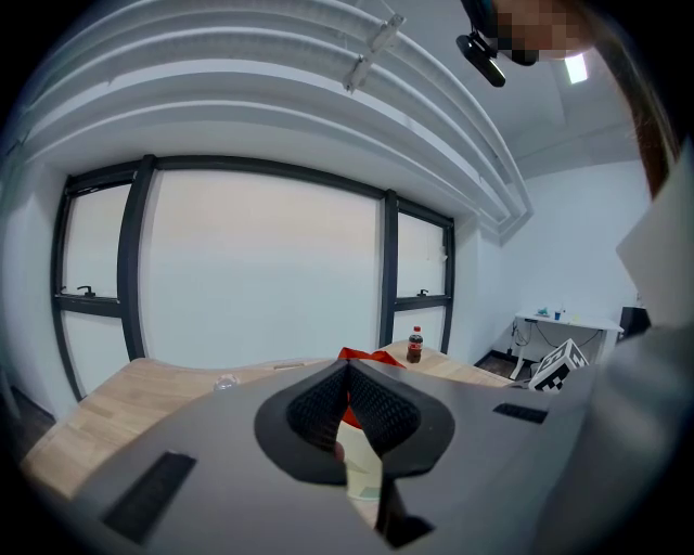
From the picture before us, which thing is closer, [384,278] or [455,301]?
[384,278]

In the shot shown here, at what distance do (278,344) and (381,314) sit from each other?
756mm

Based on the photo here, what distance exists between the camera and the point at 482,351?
62.76 inches

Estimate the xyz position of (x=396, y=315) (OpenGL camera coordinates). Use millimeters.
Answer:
(415, -296, -1291)

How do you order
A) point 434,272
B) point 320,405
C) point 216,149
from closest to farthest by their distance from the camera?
point 320,405 < point 216,149 < point 434,272

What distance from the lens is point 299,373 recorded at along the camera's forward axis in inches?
3.48

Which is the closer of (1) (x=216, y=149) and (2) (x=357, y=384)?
(2) (x=357, y=384)

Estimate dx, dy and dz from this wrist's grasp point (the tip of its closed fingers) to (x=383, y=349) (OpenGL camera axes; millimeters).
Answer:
(184, -303, -678)

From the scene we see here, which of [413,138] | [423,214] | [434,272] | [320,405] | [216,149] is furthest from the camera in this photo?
[434,272]

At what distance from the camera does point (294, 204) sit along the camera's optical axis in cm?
94.7

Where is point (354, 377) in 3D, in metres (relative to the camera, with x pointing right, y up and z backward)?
(0.005, -0.063, -0.096)

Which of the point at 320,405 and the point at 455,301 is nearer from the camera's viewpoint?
the point at 320,405

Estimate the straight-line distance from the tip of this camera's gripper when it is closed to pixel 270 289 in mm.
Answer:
914

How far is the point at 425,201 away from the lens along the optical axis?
49.58 inches

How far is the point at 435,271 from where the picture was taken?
4.995 ft

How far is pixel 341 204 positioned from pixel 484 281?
164.6 cm

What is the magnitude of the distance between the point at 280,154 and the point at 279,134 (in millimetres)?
158

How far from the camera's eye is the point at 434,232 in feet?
4.914

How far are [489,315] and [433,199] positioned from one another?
5.114 ft

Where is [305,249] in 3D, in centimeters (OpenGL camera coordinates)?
(-25.1, 18.8, -99.1)

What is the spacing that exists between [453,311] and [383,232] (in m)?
1.179

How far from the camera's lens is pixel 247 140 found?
1.998 ft

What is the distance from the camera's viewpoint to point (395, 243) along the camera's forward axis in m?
1.206

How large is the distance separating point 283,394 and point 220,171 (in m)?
1.206

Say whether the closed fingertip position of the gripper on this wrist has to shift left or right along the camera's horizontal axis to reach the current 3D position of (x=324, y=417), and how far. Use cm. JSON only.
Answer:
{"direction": "left", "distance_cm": 2.0}

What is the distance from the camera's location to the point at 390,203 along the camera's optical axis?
117.3 centimetres

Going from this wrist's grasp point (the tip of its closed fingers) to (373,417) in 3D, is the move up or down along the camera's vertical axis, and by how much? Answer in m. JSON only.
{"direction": "down", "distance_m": 0.025}
